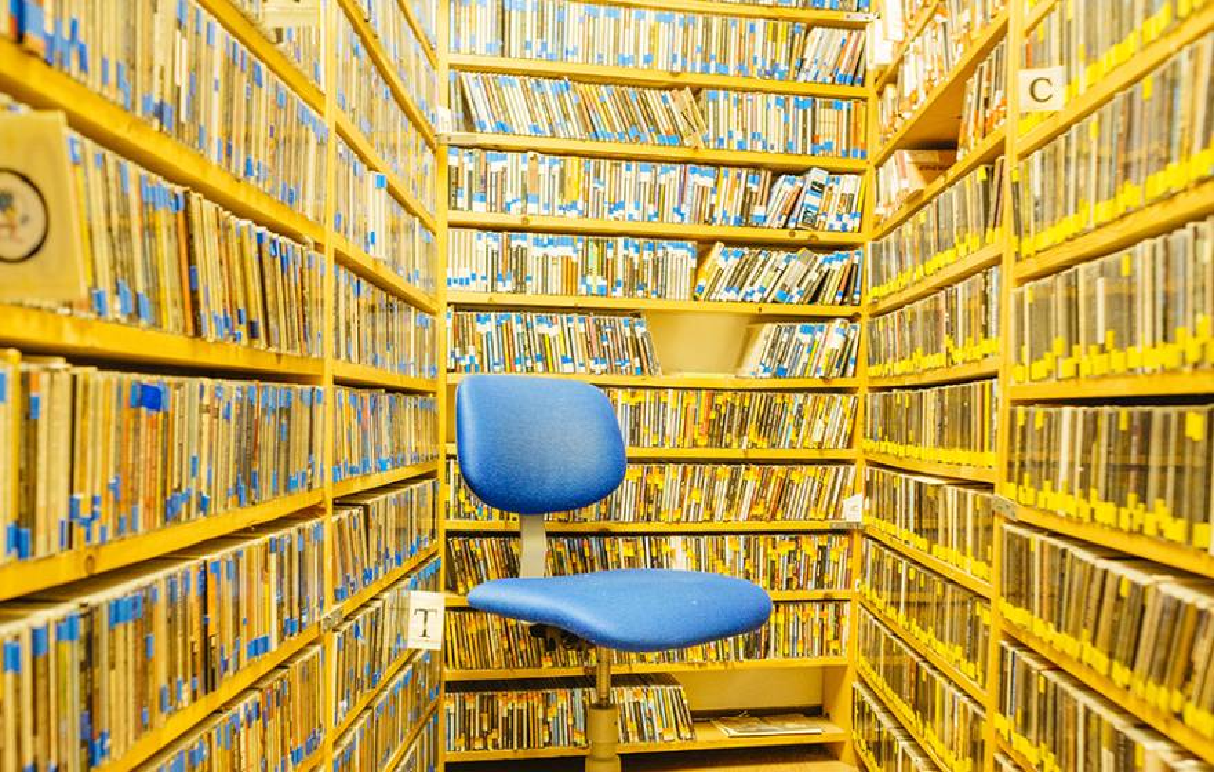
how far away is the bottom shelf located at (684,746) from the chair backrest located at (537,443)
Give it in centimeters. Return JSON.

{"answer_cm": 74}

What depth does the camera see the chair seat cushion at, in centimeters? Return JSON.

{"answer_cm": 152}

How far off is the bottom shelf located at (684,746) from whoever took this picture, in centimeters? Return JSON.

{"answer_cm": 210}

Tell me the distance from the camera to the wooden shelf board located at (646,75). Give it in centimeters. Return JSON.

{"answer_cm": 211}

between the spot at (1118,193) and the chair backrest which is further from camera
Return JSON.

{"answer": "chair backrest"}

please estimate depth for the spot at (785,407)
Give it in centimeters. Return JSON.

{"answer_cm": 214}

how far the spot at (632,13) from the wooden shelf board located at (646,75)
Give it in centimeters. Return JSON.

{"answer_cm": 13}

